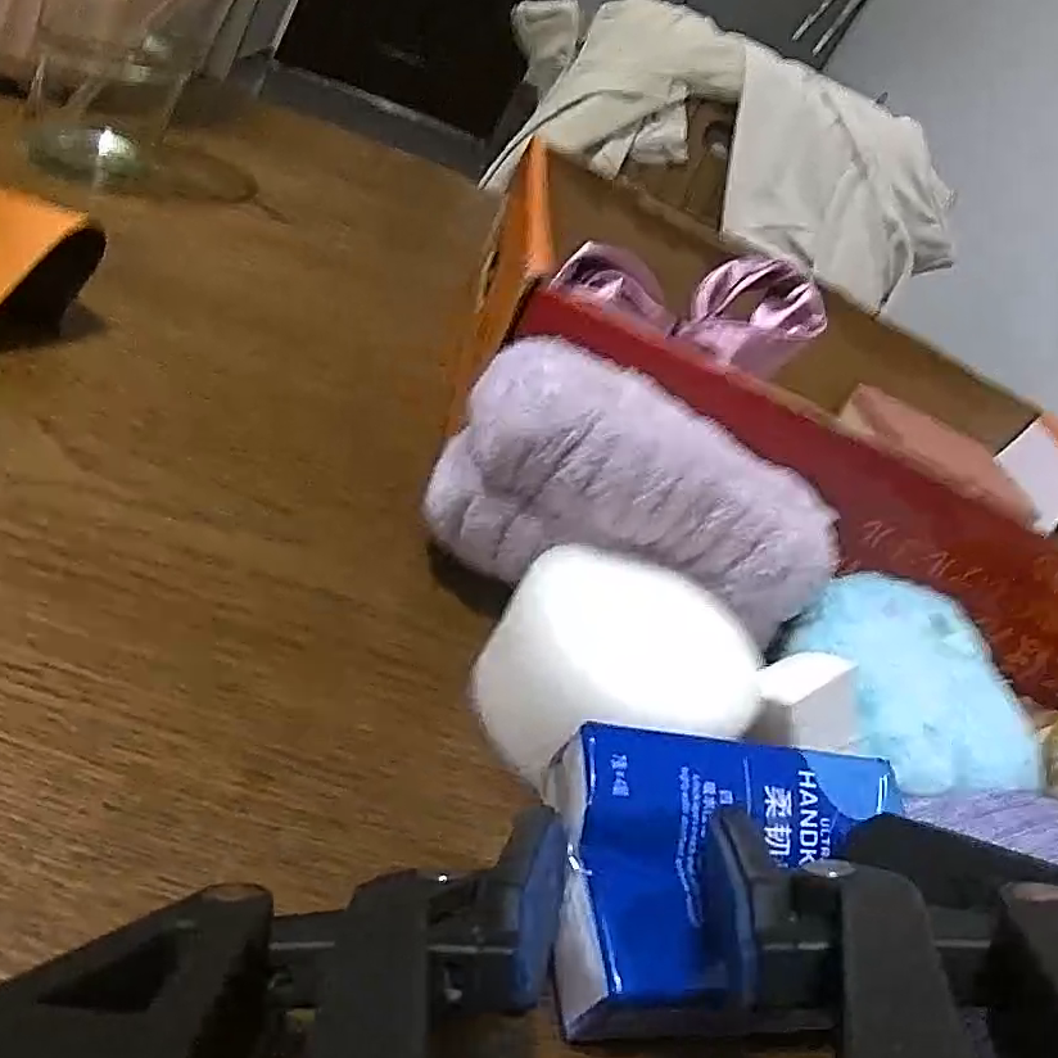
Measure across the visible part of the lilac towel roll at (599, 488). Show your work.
Physical size ≈ 9.8 cm
Opposite edges: (461, 430), (826, 583)
Apparent size = √((826 − 461)² + (583 − 430)²) = 396 px
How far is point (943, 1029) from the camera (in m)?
0.071
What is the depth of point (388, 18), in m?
3.821
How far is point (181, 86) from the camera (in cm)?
33.4
